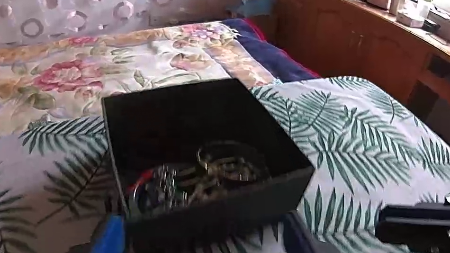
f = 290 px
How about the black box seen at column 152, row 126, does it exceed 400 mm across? Nope
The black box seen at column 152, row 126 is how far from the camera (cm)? The depth is 25.7 cm.
